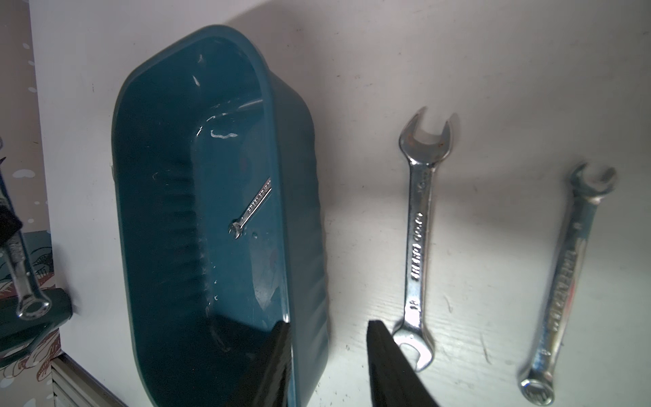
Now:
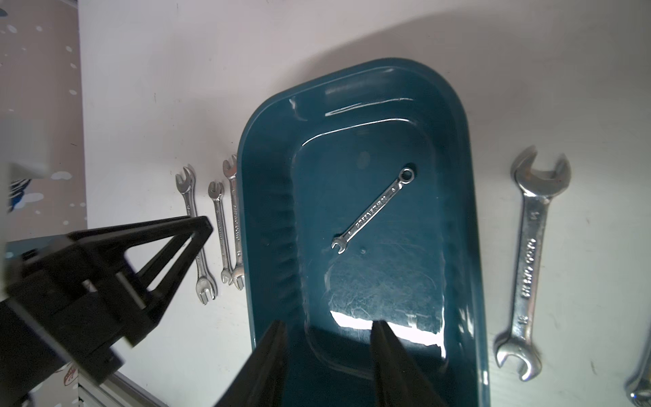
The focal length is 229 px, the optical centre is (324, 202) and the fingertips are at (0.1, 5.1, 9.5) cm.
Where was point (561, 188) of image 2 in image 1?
[444, 152]
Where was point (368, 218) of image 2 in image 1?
[257, 203]
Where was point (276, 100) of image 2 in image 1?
[133, 78]
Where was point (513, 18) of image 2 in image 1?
out of view
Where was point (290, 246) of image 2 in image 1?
[191, 231]
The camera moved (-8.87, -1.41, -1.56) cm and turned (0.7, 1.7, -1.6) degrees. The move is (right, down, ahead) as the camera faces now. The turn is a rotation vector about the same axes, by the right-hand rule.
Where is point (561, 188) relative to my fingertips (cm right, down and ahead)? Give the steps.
Match in image 1: (444, 152)
Lens distortion: small
Without the rotation = (444, 152) rotated by (-0.7, -1.7, 1.6) degrees = (436, 159)
Shift in x = 436 - 561 = -125 px
Pixels from centre = 436 - 324 = 112 px
Depth = (focal length · move right - pixels from centre · move ahead) / shift = (229 · (-8.87) - 112 · (-1.56)) / (-125) = (-2031.23 - (-174.72)) / (-125) = -1856.51 / (-125) = 14.9 cm
Right of the camera ≈ 15.6 cm
Down from the camera ≈ -0.9 cm
Offset = (right, down, depth) - fingertips = (15.6, -0.9, 14.9) - (0.1, 5.1, 9.5) = (15.5, -6.0, 5.4) cm
Is that point where the fingertips would close? no
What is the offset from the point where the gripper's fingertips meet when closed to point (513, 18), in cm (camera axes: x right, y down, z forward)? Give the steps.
Match in image 1: out of view, so can't triangulate
Depth by eye ≈ 15.8 cm
Right of the camera ≈ 13.1 cm
Down from the camera ≈ -11.9 cm
Offset = (right, down, depth) - fingertips = (13.1, -11.9, 15.8) - (0.1, 5.1, 9.5) = (13.0, -17.0, 6.3) cm
Is that point where the fingertips would close? no
